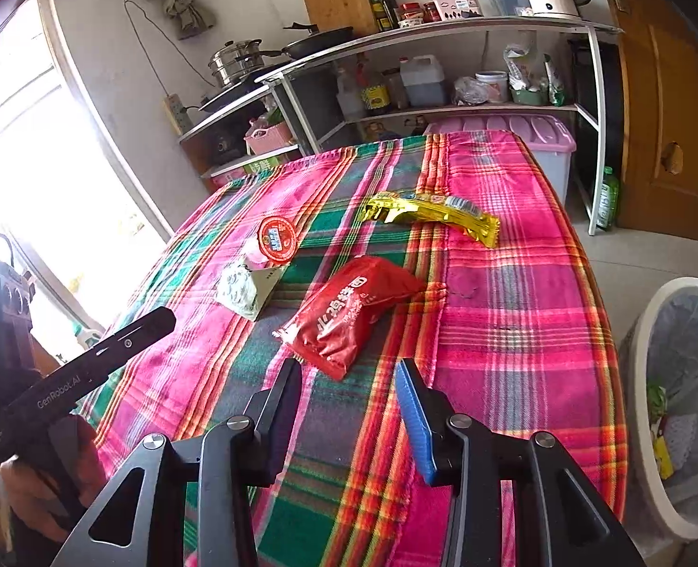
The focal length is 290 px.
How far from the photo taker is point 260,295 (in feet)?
0.782

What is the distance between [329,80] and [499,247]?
1237 millimetres

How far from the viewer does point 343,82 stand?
0.997 metres

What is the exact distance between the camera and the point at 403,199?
9.06 inches

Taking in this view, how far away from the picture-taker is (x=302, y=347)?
0.187 metres

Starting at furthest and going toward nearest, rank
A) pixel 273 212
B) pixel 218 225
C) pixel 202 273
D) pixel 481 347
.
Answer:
pixel 218 225 > pixel 273 212 > pixel 202 273 > pixel 481 347

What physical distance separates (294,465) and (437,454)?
0.333 feet

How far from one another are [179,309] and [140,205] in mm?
1272

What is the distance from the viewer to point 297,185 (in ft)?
1.356

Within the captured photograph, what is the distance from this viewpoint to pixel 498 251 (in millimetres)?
194

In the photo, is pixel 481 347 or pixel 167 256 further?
pixel 167 256

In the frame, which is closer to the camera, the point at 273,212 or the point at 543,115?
the point at 273,212

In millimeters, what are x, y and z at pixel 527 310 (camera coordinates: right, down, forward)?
(109, 15, 153)

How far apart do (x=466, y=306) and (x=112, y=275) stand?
1680 mm

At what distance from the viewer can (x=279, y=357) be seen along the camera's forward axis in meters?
0.192

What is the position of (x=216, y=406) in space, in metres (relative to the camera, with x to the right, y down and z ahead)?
(-0.096, 0.088, 0.181)

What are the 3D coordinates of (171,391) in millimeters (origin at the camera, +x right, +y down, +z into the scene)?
(-154, 92, 205)

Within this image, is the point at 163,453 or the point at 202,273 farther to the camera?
the point at 202,273

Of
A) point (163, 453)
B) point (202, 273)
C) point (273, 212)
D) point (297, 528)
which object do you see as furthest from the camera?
point (273, 212)

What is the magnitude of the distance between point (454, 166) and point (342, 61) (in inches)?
41.12

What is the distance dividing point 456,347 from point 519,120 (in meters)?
1.083

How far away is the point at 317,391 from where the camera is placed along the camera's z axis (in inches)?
6.45

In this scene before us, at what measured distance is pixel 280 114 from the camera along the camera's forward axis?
94.1 cm
